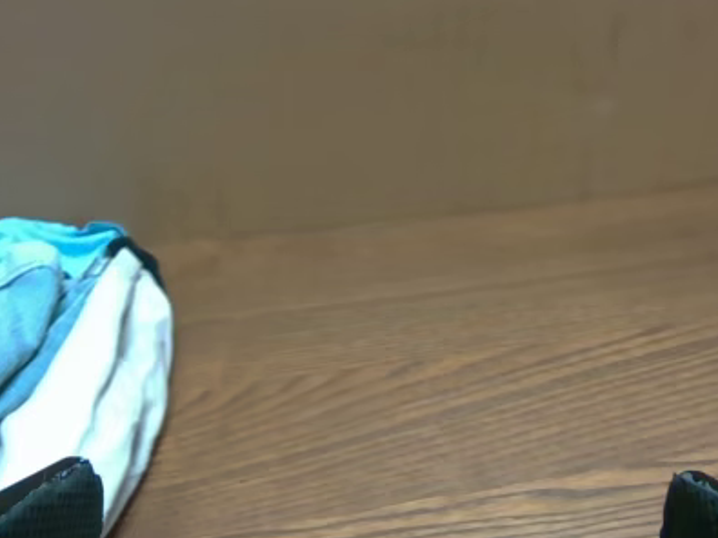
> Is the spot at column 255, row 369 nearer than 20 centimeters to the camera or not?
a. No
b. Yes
a.
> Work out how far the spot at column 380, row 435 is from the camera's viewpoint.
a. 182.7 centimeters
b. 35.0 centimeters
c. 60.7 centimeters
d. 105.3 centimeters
b.
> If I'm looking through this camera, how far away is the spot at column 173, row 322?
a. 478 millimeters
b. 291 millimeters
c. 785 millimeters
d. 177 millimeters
a.
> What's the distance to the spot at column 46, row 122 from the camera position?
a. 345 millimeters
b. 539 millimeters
b.
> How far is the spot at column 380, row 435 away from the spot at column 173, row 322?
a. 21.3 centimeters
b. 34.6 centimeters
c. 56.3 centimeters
a.
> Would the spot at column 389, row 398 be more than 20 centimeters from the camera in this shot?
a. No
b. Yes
b.
